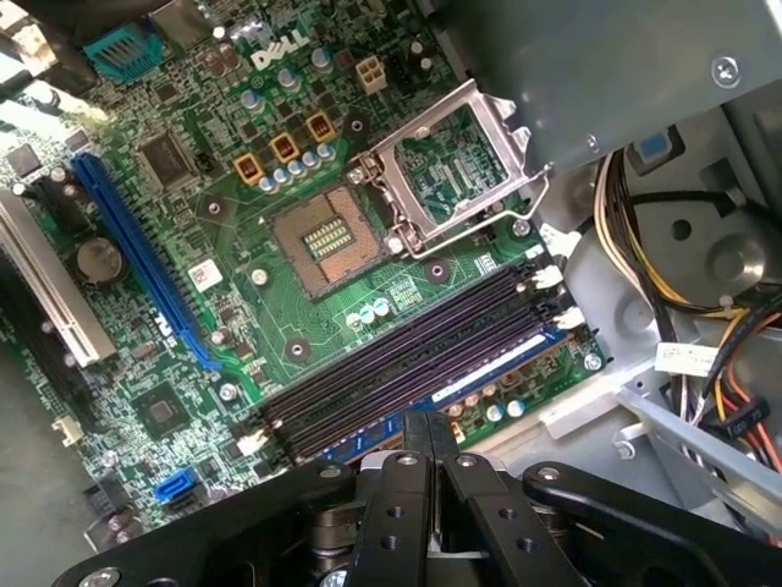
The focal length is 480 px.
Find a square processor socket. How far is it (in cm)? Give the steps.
Position in the image: (324, 235)
Opposite edges: (306, 202), (350, 279)
Apparent span = √((350 - 306)² + (279 - 202)²) = 89 px
True span ≈ 4.0 cm
Depth = focal length · true span / apparent span = 480 · 4.0 / 89 = 21.6 cm
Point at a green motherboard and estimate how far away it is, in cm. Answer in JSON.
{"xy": [224, 147], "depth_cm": 21.6}
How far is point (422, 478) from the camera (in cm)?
10.9
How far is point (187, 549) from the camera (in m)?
0.082
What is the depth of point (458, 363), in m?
0.221
